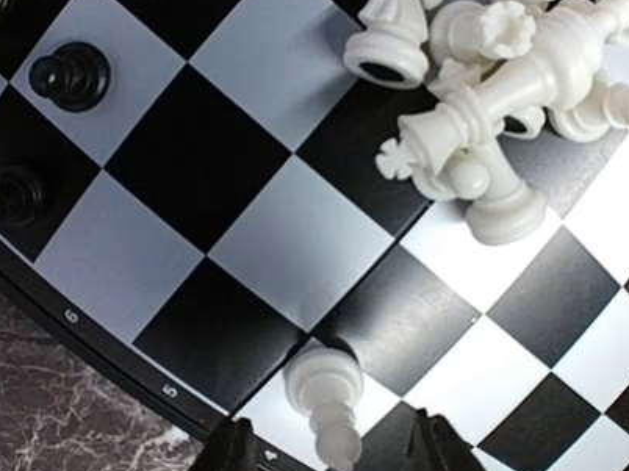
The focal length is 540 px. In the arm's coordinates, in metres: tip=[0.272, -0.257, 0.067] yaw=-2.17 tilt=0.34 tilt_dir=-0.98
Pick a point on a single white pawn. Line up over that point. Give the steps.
Single white pawn: at (327, 407)
Going straight down, the gripper lands at: (328, 418)
Error right in the picture ~ 0.001 m
Error up in the picture ~ -0.001 m
Picture right, in the arm's axes = (cos(yaw), sin(yaw)) = (cos(-2.17), sin(-2.17)) = (-0.564, -0.826)
Picture up, in the arm's axes = (-sin(yaw), cos(yaw)) = (0.826, -0.564)
Move = error right * picture right + error up * picture up = 0.001 * (-0.564, -0.826) + (-0.001) * (0.826, -0.564) = (-0.001, 0.000) m
Target = tip + move = (0.272, -0.257) + (-0.001, 0.000) = (0.271, -0.257) m
Length of the move = sqrt((-0.001)**2 + 0.000**2) = 0.001 m
Lined up to begin with (within 0.02 m)? 0.001 < 0.02, so yes
